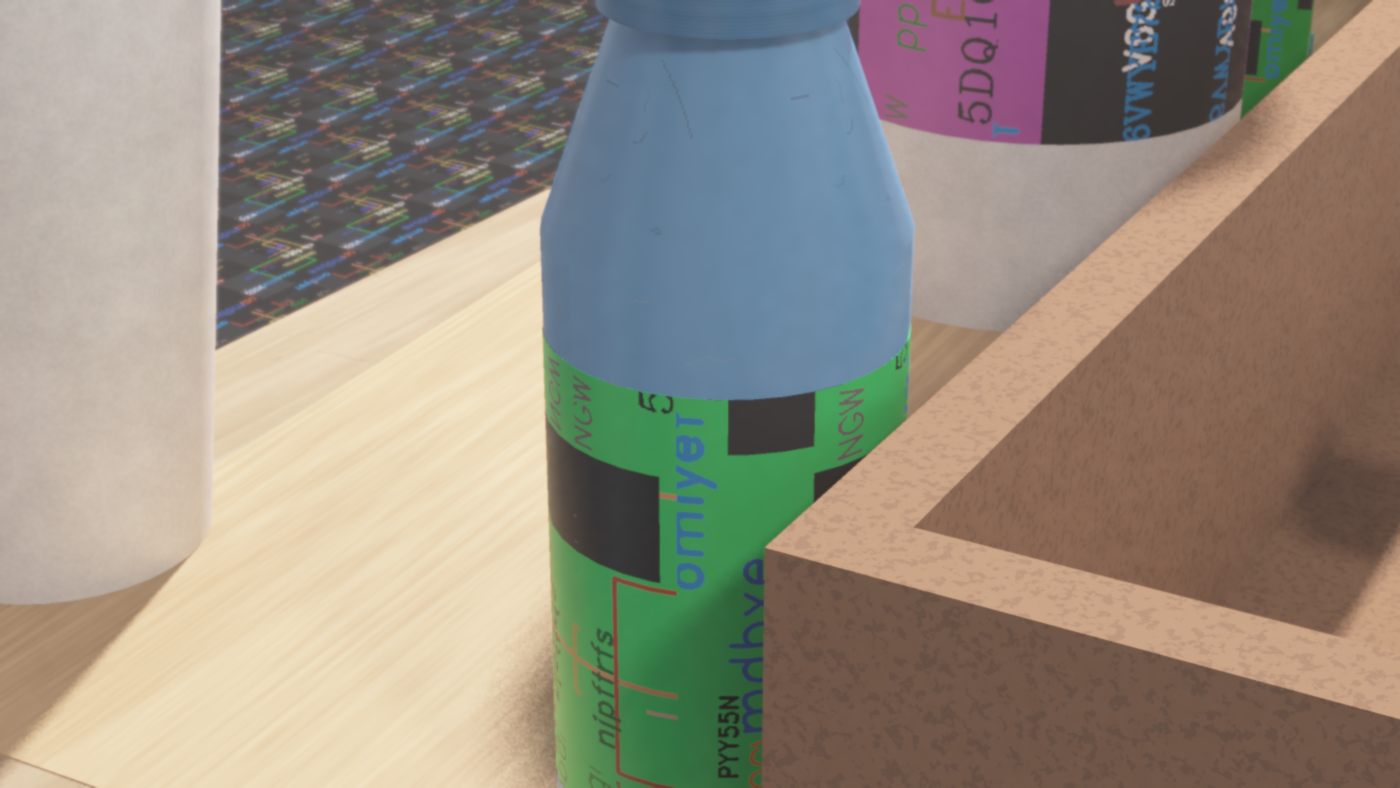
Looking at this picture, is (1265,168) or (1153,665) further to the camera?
(1265,168)

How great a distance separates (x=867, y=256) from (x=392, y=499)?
0.164 metres

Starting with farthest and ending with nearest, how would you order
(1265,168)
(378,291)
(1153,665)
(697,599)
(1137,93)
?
(378,291)
(1137,93)
(1265,168)
(697,599)
(1153,665)

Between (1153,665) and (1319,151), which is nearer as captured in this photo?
(1153,665)

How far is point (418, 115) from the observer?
2.926m

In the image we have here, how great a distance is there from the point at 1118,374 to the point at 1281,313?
3.09 inches

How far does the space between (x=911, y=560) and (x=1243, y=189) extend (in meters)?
0.120

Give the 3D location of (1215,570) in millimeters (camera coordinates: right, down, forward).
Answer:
(79, 27, 356)

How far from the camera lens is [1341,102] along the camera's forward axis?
14.33 inches

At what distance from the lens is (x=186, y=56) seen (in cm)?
34.7

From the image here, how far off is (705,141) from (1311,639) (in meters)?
0.084

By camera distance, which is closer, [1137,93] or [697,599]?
[697,599]

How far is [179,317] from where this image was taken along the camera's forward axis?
36.4cm

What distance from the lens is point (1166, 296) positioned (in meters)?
0.301

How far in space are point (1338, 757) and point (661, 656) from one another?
91 mm

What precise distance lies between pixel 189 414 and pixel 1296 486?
0.185m

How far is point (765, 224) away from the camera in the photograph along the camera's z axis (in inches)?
10.02

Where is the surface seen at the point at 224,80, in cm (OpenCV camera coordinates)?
(-62.5, -41.2, 305.8)

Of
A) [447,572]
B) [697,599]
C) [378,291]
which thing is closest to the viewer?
[697,599]

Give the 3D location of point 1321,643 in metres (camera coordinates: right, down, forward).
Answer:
(0.058, 0.023, 0.218)

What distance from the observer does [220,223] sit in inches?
101.76

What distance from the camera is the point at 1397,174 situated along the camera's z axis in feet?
1.353

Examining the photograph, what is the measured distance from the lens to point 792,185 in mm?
255
